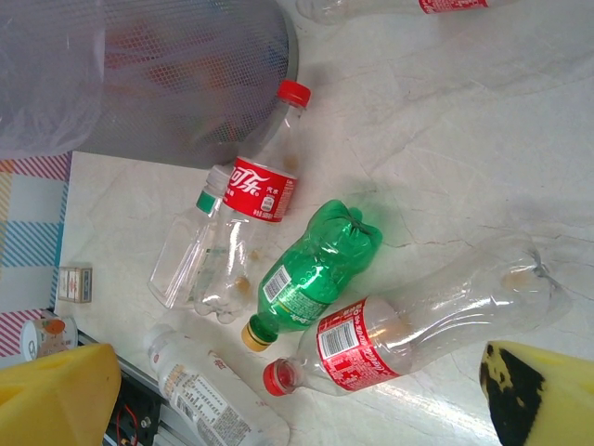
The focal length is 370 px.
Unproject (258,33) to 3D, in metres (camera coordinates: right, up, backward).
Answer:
(-0.032, 0.176, -0.335)

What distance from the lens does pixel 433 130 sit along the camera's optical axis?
0.296 meters

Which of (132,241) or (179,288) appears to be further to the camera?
(132,241)

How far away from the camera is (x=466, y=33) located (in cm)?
28.6

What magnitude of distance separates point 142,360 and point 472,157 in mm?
489

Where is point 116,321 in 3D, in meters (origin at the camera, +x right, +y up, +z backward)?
(-0.273, -0.150, -0.562)

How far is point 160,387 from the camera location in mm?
383

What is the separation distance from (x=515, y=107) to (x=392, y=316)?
0.578 feet

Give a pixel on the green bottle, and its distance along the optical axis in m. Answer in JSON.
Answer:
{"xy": [316, 269], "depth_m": 0.289}

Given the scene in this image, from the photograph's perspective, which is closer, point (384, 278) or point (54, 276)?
point (384, 278)

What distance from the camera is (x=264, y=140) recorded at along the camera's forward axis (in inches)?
15.07

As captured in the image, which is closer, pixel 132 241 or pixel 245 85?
pixel 245 85

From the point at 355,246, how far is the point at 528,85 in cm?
16.9

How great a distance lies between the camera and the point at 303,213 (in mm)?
367

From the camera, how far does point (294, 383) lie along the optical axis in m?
0.322

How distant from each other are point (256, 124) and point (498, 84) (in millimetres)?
222

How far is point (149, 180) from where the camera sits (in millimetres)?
530

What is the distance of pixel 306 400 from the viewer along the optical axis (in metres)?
0.351
